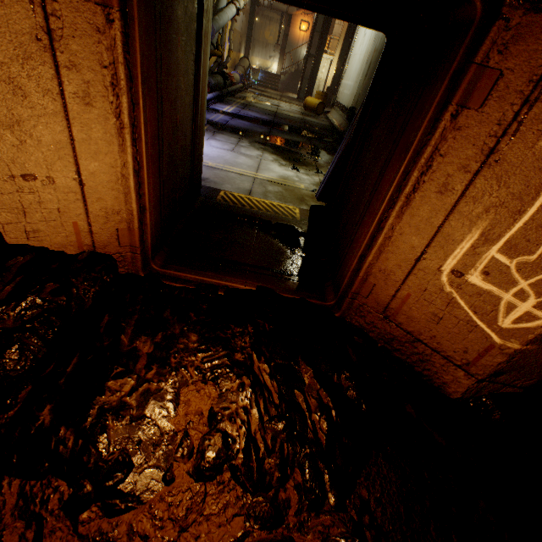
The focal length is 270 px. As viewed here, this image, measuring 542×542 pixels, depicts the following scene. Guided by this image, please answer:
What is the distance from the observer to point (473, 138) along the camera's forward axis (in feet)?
5.44

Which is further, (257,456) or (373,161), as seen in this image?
(373,161)

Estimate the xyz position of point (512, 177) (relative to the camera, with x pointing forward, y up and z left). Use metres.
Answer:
(1.61, 0.56, -1.43)

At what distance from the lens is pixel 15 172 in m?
1.67

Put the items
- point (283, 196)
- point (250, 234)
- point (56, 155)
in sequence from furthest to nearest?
1. point (283, 196)
2. point (250, 234)
3. point (56, 155)

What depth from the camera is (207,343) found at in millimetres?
2061

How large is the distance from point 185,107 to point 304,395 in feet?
9.61

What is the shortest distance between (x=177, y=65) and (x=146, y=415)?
2768 mm

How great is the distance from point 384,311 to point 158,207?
228 cm

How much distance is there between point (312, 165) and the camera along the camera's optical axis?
7449mm

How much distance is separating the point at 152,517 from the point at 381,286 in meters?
2.15

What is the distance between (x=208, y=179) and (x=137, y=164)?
10.4 feet

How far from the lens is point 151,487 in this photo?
1.35 m

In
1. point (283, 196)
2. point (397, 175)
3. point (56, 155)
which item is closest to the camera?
point (56, 155)

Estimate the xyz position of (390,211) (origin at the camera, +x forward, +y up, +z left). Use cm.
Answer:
(211, 47, -93)

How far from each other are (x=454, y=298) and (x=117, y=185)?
8.77 ft

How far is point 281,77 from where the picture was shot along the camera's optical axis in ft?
91.4

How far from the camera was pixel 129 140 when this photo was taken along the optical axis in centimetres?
187

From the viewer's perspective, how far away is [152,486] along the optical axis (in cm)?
135

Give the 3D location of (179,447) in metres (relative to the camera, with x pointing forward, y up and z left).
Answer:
(1.50, -0.98, 0.50)

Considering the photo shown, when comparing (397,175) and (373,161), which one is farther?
(373,161)

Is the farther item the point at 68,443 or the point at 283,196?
the point at 283,196

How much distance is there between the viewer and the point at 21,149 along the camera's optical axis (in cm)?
163
